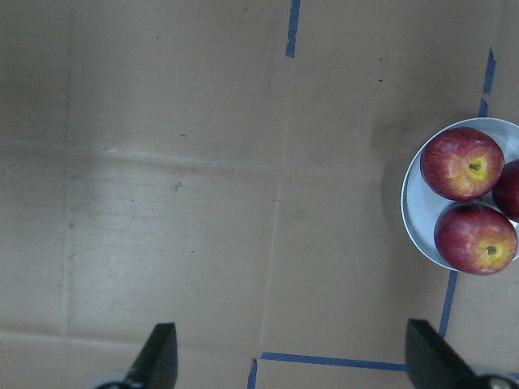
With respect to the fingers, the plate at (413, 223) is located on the right.
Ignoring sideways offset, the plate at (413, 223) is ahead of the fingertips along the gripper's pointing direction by 0.300 m.
